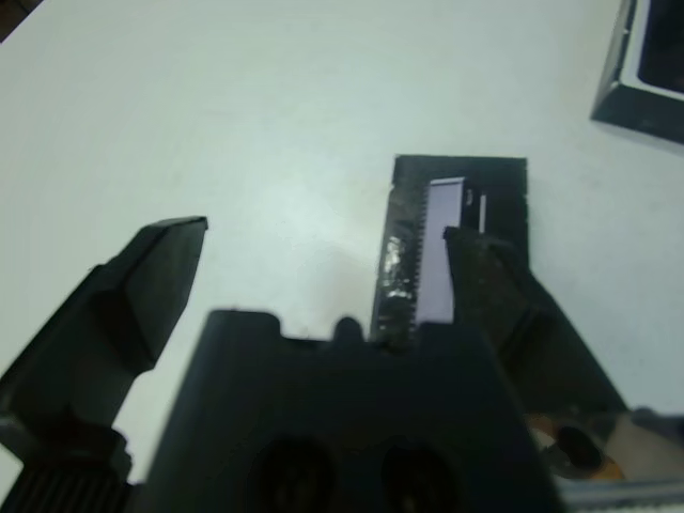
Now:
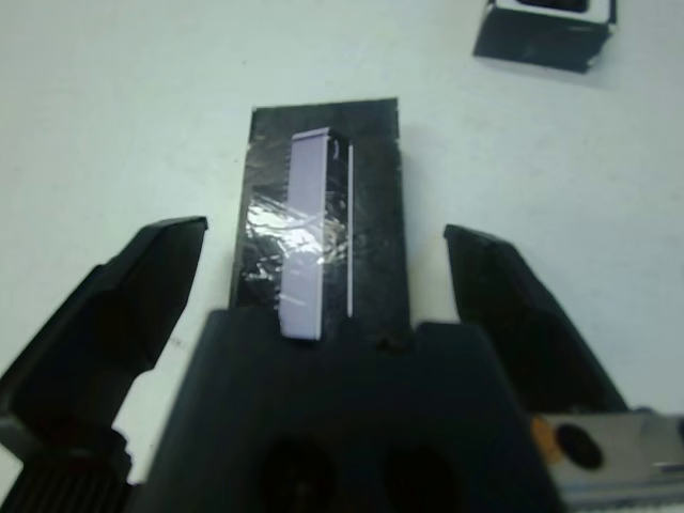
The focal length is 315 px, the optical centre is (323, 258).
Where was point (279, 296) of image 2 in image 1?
[415, 312]
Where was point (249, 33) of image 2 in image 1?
[381, 82]
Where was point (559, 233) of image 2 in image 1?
[661, 290]
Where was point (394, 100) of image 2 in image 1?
[524, 160]
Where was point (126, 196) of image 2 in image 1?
[271, 209]
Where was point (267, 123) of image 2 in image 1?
[408, 168]
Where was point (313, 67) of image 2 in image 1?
[438, 117]
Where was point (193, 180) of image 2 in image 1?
[327, 203]
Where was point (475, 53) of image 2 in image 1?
[592, 118]
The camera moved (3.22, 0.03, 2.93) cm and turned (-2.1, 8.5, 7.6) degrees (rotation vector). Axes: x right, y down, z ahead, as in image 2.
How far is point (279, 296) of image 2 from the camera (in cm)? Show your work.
Same point in image 1: (415, 312)
Lens distortion: small
Without the rotation = (415, 312) rotated by (2.1, -8.5, -7.6) degrees = (371, 290)
Parallax in x = 371 − 279 = 92 px
Pixels from centre = 371 − 323 = 48 px
Depth = (focal length × move right − pixels from centre × move ahead) ÷ parallax = (315 × 3.22 − 48 × 2.93) ÷ 92 = (1014.3 − 140.64) ÷ 92 = 873.66 ÷ 92 = 9.5 cm
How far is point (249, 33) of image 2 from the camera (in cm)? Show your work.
Same point in image 1: (381, 82)
Lens distortion: small
Without the rotation = (381, 82) rotated by (2.1, -8.5, -7.6) degrees = (310, 65)
Parallax in x = 310 − 249 = 61 px
Pixels from centre = 310 − 323 = -13 px
Depth = (focal length × move right − pixels from centre × move ahead) ÷ parallax = (315 × 3.22 − (-13) × 2.93) ÷ 61 = (1014.3 − (-38.09)) ÷ 61 = 1052.39 ÷ 61 = 17.3 cm
